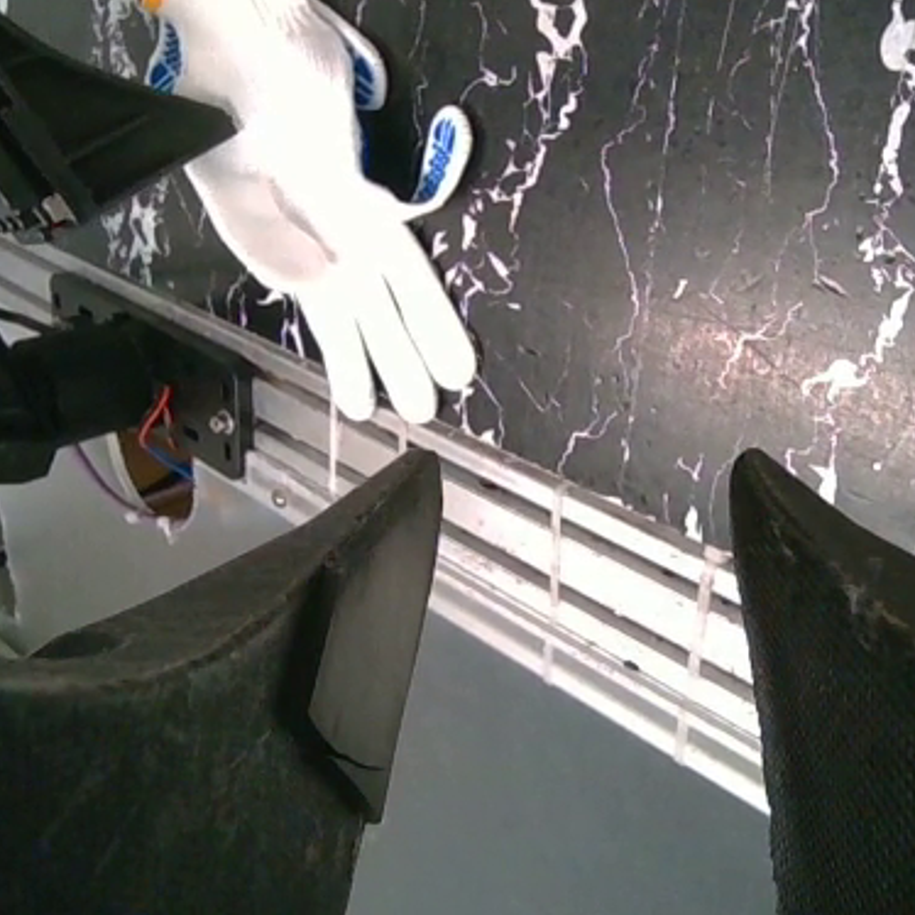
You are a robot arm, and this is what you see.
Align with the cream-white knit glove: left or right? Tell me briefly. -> Left for the cream-white knit glove.
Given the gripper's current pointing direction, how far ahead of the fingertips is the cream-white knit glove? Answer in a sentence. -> The cream-white knit glove is 27.1 cm ahead.
